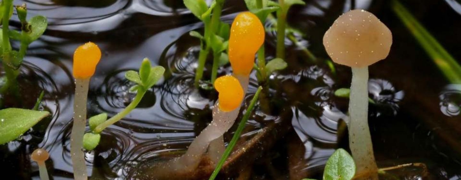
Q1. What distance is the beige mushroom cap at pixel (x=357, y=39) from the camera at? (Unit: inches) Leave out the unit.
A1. 5.9

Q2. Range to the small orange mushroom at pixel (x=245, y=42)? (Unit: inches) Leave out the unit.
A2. 5.9

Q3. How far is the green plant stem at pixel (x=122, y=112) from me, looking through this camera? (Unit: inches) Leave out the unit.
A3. 6.4

